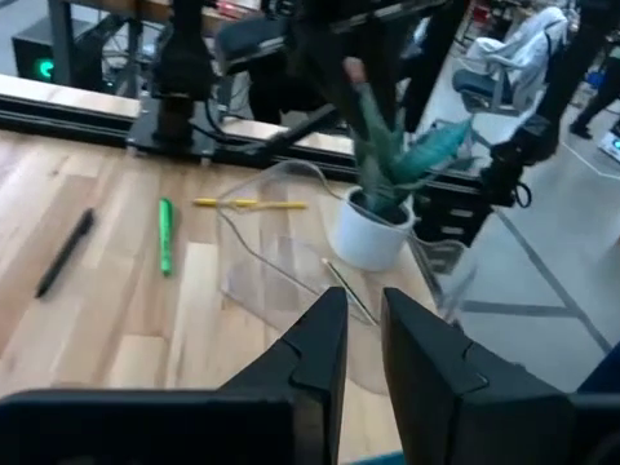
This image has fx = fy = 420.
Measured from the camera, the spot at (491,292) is eighty inches away.
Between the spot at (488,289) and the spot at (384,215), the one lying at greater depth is the spot at (488,289).
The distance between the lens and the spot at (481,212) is thirty-two inches.
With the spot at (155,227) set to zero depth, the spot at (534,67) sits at eighty-seven inches.
